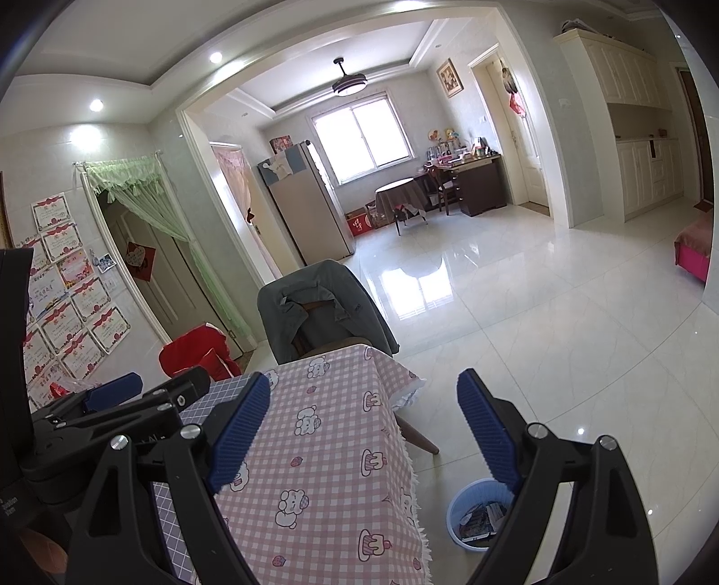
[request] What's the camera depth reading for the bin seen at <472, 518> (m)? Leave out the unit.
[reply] 0.67
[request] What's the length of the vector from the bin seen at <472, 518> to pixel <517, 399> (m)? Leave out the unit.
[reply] 0.63
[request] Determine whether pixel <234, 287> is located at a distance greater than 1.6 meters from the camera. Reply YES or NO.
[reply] YES
